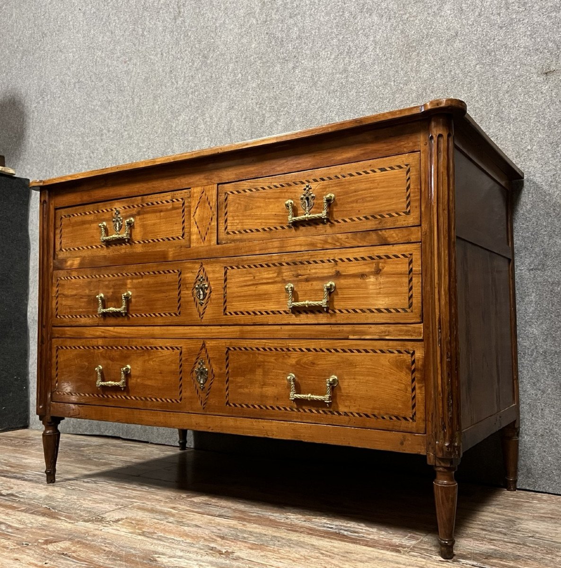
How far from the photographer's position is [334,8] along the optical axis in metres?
1.96

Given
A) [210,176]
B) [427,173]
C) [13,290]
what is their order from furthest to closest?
[13,290] > [210,176] > [427,173]

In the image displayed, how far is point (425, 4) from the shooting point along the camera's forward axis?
5.82 feet

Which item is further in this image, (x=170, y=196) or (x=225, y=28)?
(x=225, y=28)

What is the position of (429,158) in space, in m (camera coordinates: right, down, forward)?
(0.28, -0.24, 1.15)

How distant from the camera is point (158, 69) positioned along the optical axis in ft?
7.75

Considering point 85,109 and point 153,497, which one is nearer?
point 153,497

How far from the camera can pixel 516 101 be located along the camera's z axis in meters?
1.62

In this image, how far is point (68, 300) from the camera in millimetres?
1653

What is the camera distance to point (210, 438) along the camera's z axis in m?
2.10

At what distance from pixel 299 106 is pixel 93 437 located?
1.49 metres

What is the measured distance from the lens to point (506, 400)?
4.92ft

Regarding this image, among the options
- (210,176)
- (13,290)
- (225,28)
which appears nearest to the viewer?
(210,176)

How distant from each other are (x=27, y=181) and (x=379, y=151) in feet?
6.61

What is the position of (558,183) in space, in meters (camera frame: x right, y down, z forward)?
(0.72, -0.26, 1.57)

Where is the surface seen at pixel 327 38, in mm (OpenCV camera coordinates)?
(152, -793, 1961)

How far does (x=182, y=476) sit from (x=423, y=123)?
3.80ft

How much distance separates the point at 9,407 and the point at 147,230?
1.45 meters

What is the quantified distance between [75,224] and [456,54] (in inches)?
45.8

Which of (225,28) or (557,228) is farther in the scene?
(225,28)

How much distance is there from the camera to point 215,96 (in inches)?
86.7

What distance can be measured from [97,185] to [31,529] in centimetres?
86

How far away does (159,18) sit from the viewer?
237 cm
